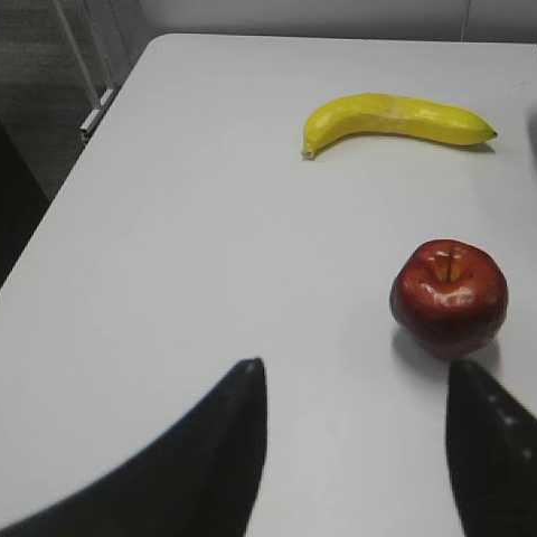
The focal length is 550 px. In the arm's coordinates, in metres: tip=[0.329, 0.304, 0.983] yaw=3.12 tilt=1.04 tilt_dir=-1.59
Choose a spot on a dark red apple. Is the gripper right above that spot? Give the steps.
Dark red apple: at (449, 294)
Going straight down, the gripper lands: below the picture
Offset right in the picture ~ 0.056 m
Offset up in the picture ~ 0.134 m
Picture right, in the arm's axes = (cos(yaw), sin(yaw)) = (cos(3.12), sin(3.12)) = (-1.000, 0.022)
Picture up, in the arm's axes = (-sin(yaw), cos(yaw)) = (-0.022, -1.000)
Move = offset right * picture right + offset up * picture up = 0.056 * (-1.000, 0.022) + 0.134 * (-0.022, -1.000) = (-0.059, -0.133) m
Goal = tip + move = (0.329, 0.304) + (-0.059, -0.133) = (0.270, 0.171) m
Length of the move = sqrt((-0.059)**2 + (-0.133)**2) = 0.145 m
Lined up (within 0.02 m)? 0.145 >= 0.02, so no
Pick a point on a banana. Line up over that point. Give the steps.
Banana: at (393, 121)
Going straight down, the gripper lands: below the picture
Offset right in the picture ~ 0.038 m
Offset up in the picture ~ 0.362 m
Picture right, in the arm's axes = (cos(yaw), sin(yaw)) = (cos(3.12), sin(3.12)) = (-1.000, 0.022)
Picture up, in the arm's axes = (-sin(yaw), cos(yaw)) = (-0.022, -1.000)
Move = offset right * picture right + offset up * picture up = 0.038 * (-1.000, 0.022) + 0.362 * (-0.022, -1.000) = (-0.046, -0.361) m
Goal = tip + move = (0.329, 0.304) + (-0.046, -0.361) = (0.283, -0.057) m
Length of the move = sqrt((-0.046)**2 + (-0.361)**2) = 0.364 m
Lined up before the move (within 0.02 m)? 0.364 >= 0.02, so no
